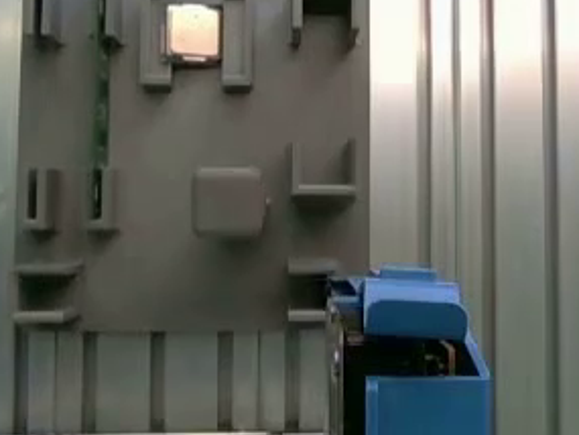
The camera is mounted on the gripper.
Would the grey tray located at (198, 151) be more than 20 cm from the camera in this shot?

Yes.

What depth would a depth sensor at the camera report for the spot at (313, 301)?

45.4 cm.

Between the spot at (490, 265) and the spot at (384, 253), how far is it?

6.5 cm.

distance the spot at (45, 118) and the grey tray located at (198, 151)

9.0 cm.

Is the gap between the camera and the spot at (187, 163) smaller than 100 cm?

Yes.

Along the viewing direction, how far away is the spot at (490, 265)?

48.5 cm.

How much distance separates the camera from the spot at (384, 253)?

48.6 cm.

